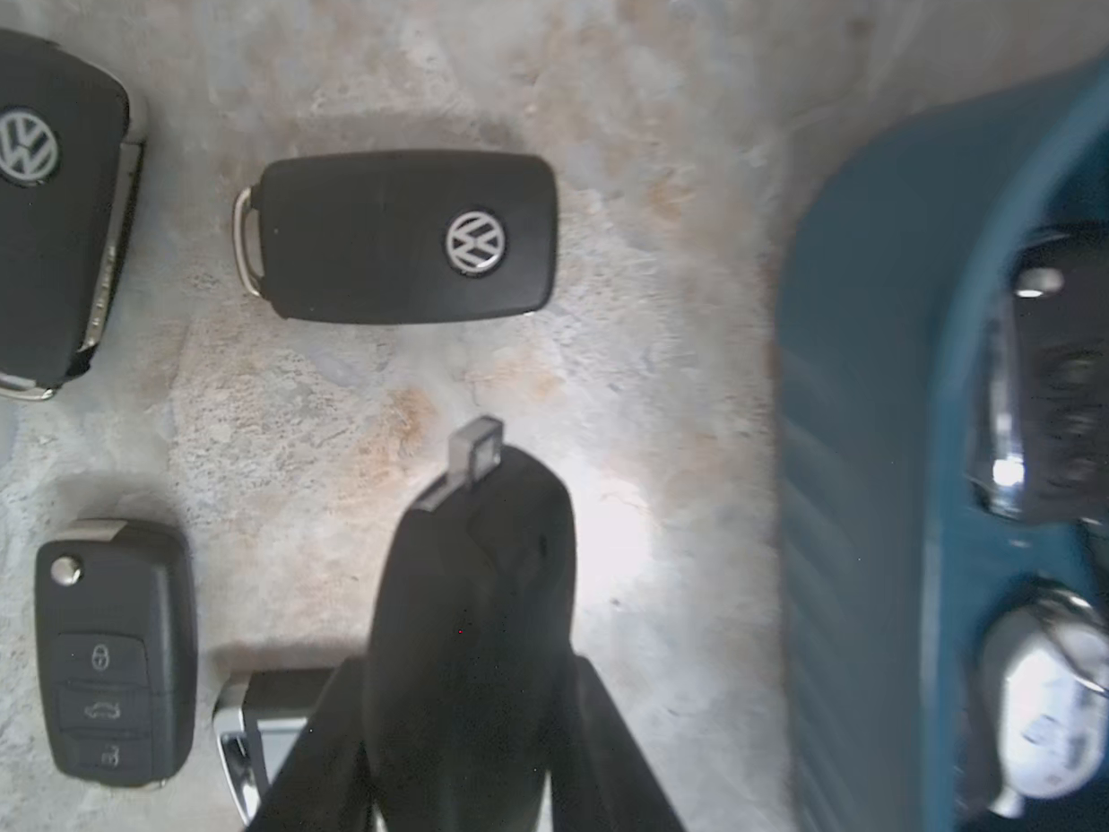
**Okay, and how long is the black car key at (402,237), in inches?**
At full length, the black car key at (402,237) measures close to 2.8 inches.

